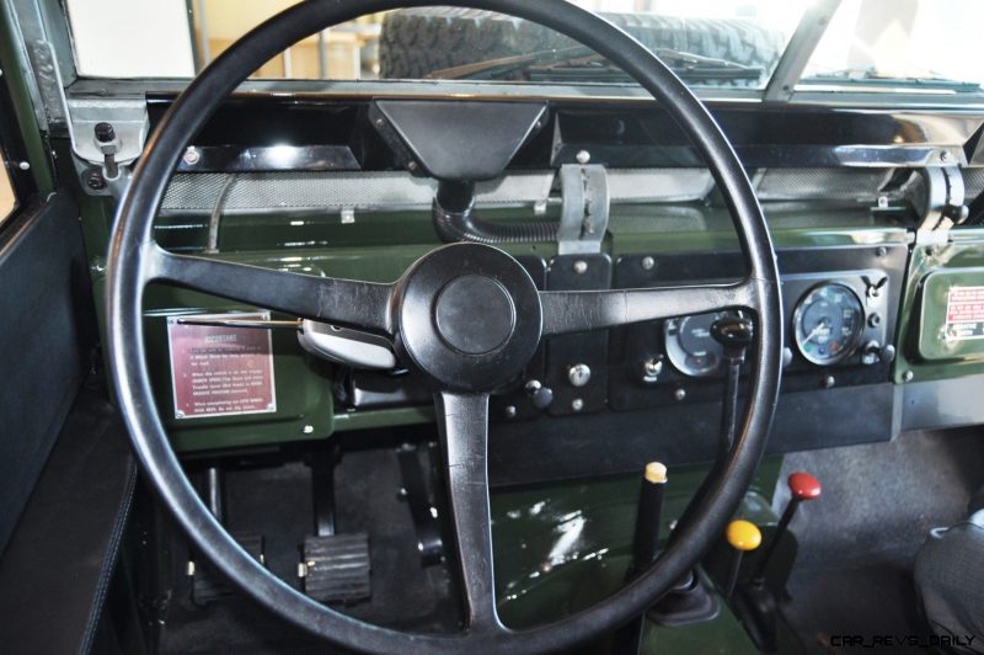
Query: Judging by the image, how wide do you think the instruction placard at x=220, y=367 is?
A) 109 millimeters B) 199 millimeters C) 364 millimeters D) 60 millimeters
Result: A)
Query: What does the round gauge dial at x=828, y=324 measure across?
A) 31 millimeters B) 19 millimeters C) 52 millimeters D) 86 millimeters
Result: D)
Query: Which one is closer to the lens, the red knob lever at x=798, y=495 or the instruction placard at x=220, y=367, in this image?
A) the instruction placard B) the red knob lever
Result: A)
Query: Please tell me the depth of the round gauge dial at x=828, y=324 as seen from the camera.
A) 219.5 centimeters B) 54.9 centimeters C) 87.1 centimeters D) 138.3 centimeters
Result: D)
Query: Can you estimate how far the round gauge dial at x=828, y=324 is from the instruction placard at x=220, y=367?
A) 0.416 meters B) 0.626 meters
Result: B)
